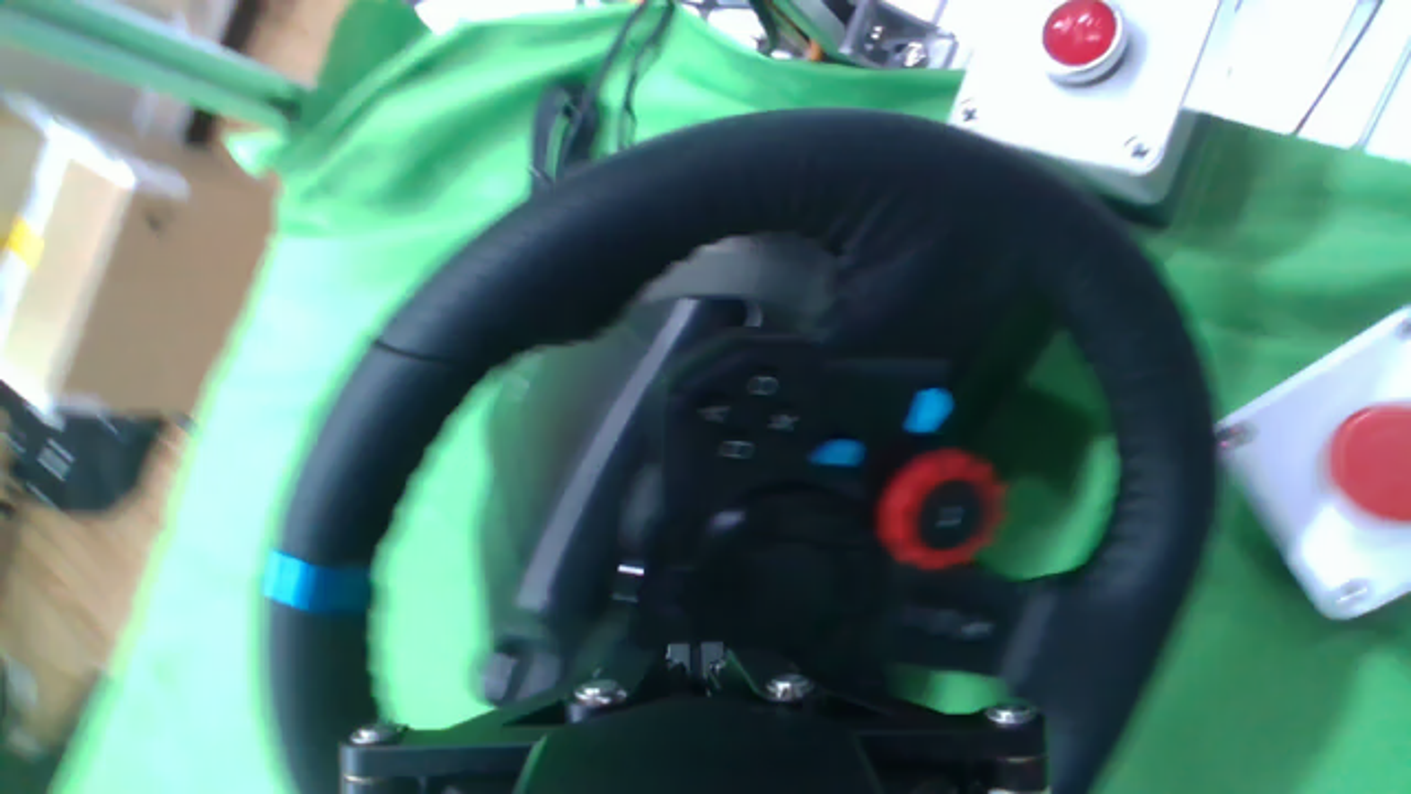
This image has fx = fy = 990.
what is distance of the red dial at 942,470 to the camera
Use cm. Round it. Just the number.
29
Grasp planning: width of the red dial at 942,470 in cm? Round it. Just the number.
4
